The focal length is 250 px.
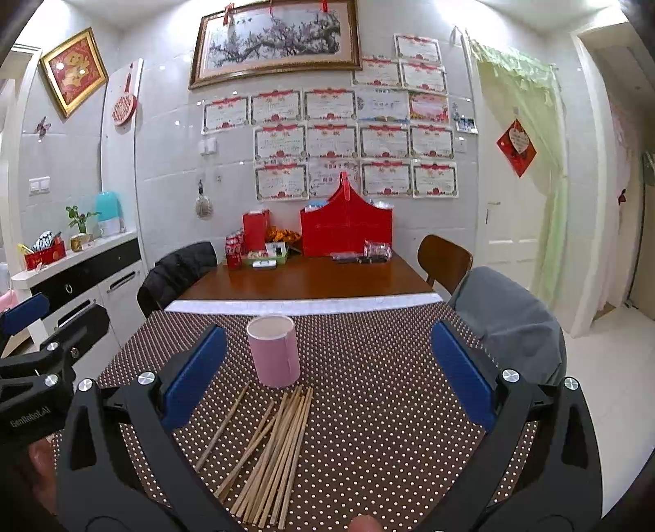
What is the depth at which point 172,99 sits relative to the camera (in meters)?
1.070

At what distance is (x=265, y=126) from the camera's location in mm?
1158

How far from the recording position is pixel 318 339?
1.732ft

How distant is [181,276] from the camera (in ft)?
2.840

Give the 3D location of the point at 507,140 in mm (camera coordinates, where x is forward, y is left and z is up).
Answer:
(1271, -1210, 754)

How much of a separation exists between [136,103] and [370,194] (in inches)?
61.91

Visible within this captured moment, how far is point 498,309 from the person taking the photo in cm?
54.1

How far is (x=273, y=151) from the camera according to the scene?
3.923ft

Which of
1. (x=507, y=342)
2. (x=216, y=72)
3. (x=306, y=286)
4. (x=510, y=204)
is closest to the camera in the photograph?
(x=507, y=342)

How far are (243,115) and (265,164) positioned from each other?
0.303 m

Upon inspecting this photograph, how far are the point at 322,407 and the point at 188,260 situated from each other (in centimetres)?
84.8

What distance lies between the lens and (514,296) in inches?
20.09

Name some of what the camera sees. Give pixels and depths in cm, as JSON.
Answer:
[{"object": "chopsticks", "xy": [272, 454], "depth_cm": 24.9}, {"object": "grey cover", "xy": [508, 323], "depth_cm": 48.4}]

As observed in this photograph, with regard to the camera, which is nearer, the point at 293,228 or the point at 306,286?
the point at 306,286

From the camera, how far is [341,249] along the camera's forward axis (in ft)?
3.724

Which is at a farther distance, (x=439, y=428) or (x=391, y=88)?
(x=391, y=88)

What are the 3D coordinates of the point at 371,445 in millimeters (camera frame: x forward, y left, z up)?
(268, -59, -264)

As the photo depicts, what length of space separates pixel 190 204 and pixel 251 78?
2.552 ft
